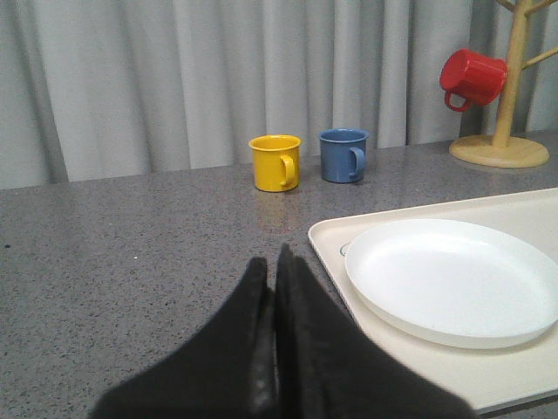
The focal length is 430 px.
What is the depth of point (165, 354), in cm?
32.9
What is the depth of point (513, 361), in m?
0.309
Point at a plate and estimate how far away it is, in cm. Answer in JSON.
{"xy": [459, 284], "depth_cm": 39.7}
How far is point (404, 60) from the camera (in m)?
0.755
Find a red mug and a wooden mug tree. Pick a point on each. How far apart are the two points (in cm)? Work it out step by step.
Red mug: pixel (473, 76), depth: about 65.8 cm
Wooden mug tree: pixel (499, 150), depth: about 72.7 cm
Gap in the image plane: about 13.0 cm
Depth gap = 72.7 - 65.8 = 6.9 cm
Total distance = sqrt(gap in the image plane^2 + depth gap^2) = sqrt(13.0^2 + 6.9^2) = 14.7 cm
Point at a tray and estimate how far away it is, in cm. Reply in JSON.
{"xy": [493, 379], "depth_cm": 29.7}
